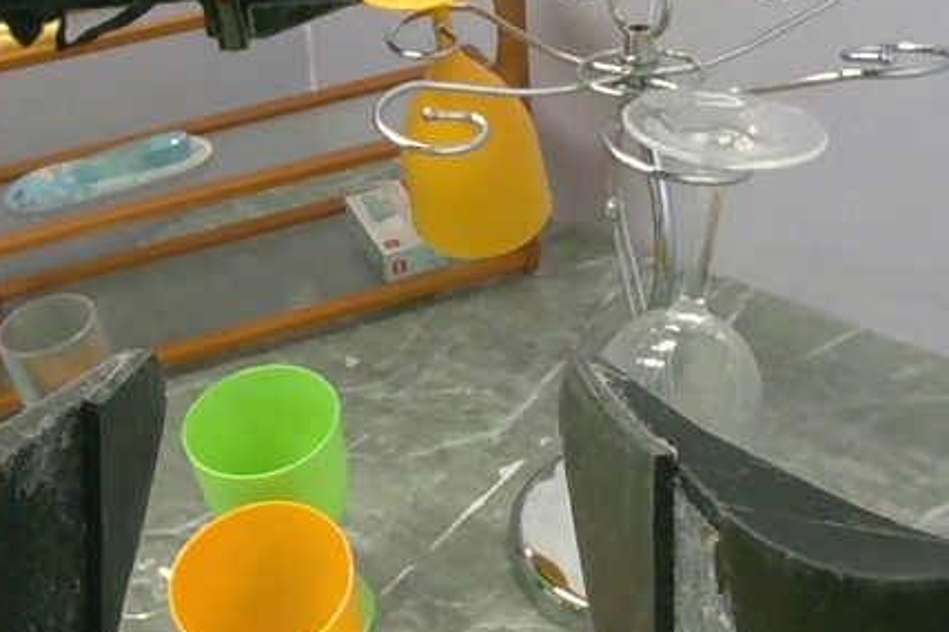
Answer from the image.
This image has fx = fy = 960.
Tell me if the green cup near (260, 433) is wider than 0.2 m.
no

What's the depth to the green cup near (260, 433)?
0.541 m

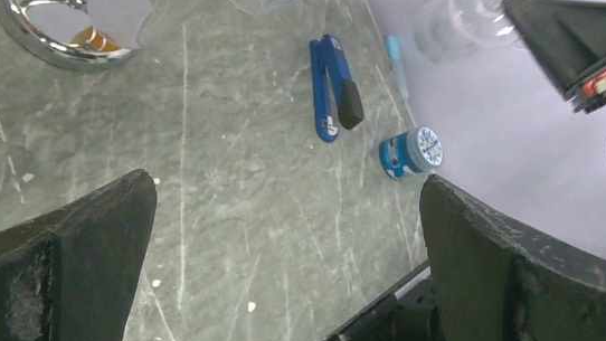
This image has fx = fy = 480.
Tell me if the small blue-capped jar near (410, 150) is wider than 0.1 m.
no

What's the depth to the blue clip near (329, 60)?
0.664 m

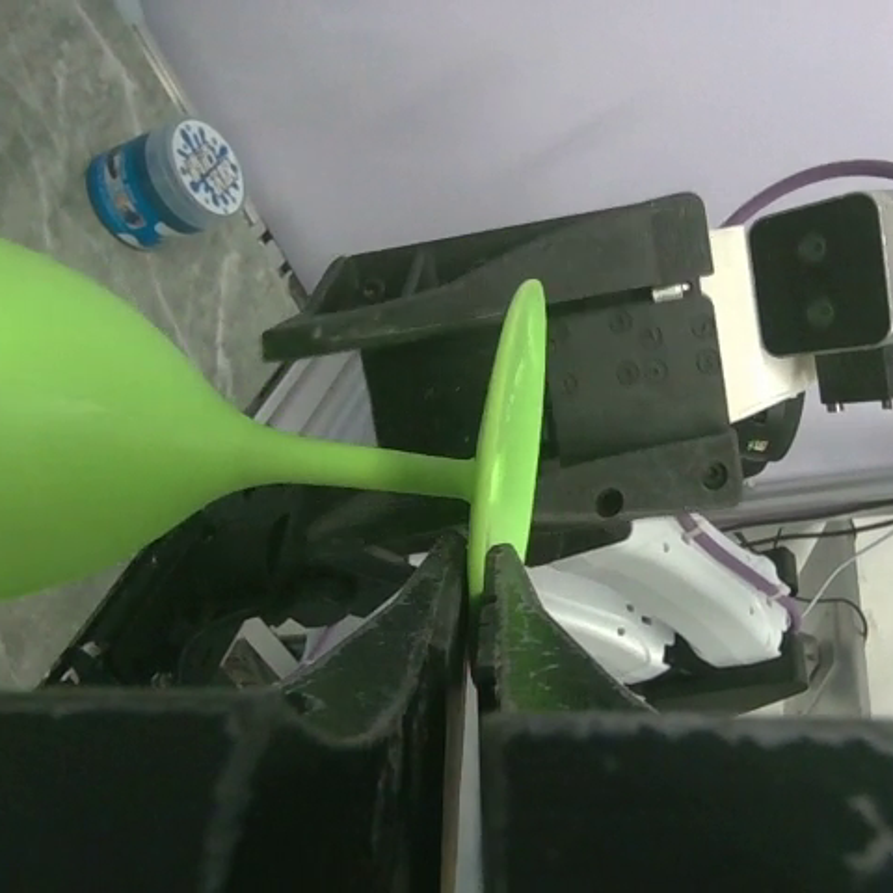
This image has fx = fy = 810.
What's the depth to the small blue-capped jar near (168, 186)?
0.469 m

